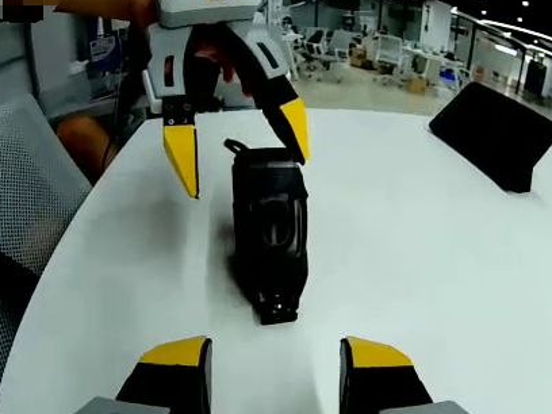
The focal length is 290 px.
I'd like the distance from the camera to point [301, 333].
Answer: 17.1 cm
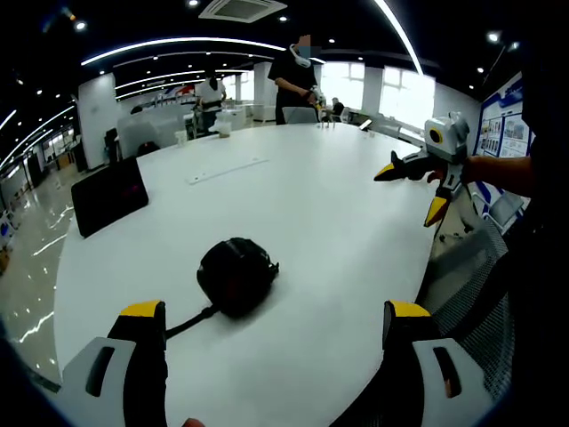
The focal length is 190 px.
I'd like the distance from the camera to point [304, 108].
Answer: 149.2 cm
